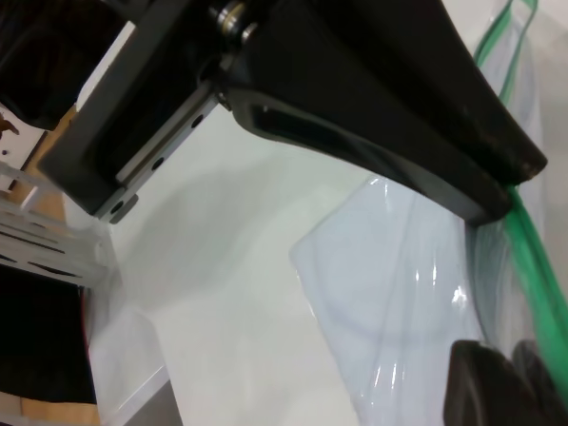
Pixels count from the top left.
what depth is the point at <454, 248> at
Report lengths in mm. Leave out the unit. 333
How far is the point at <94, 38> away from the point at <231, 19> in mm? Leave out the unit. 1579
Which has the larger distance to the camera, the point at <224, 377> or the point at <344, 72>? point at <224, 377>
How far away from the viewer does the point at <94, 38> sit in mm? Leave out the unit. 1558
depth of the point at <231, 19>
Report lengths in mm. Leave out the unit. 121
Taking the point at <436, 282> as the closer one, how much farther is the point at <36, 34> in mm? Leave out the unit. 1172
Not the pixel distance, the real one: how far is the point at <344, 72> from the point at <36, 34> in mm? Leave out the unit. 1594
